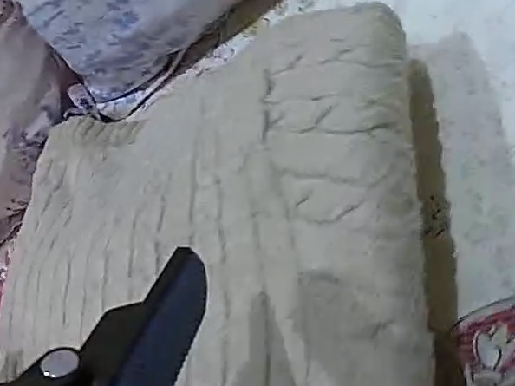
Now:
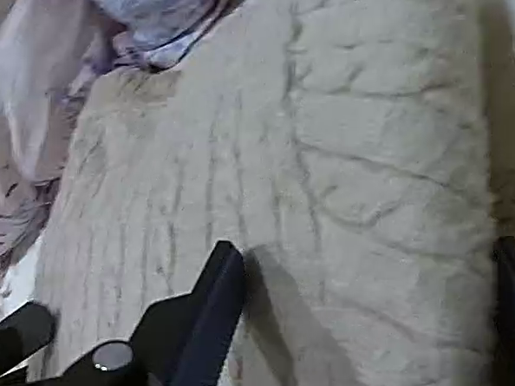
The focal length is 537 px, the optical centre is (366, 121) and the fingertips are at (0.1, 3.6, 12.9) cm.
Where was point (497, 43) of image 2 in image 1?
[420, 101]
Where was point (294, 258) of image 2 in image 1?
[272, 255]
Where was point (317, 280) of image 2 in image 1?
[293, 270]
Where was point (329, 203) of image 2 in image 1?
[302, 209]
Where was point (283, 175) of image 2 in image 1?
[261, 194]
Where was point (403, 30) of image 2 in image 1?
[357, 87]
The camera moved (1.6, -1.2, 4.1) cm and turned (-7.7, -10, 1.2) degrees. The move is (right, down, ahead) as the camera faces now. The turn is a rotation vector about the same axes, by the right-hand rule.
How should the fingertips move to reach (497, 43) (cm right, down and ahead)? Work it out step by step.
Same point in image 1: (420, 101)
Lens distortion: too large to triangulate
Estimated depth ≈ 14.9 cm
Right of the camera = (x - centre x) × depth / focal length = (497 - 366) × 14.9 / 537 = 3.6 cm
Down from the camera = (y - centre y) × depth / focal length = (43 - 121) × 14.9 / 537 = -2.2 cm
From the fingertips = (right, down, depth) - fingertips = (3.6, -2.2, 14.9) - (0.1, 3.6, 12.9) = (3.5, -5.8, 2.0) cm
Would the fingertips close on that exact spot? no
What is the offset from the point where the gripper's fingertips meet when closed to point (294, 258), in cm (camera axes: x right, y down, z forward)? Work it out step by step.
Same point in image 1: (272, 255)
Lens distortion: small
With the camera's turn undone = (272, 255) rotated by (7.7, 10, -1.2) degrees = (370, 180)
Parallax in y = 180 - 258 = -78 px
Pixels from centre = 180 - 121 = 59 px
Depth = (focal length × move down - pixels from centre × move ahead) / parallax = (537 × (-1.2) - 59 × 4.1) / (-78) = (-644.4 - 241.9) / (-78) = -886.3 / (-78) = 11.4 cm
Right of the camera = (x - centre x) × depth / focal length = (294 - 366) × 11.4 / 537 = -1.5 cm
Down from the camera = (y - centre y) × depth / focal length = (258 - 121) × 11.4 / 537 = 2.9 cm
From the fingertips = (right, down, depth) - fingertips = (-1.5, 2.9, 11.4) - (0.1, 3.6, 12.9) = (-1.6, -0.7, -1.5) cm
Would the fingertips close on that exact spot? maybe
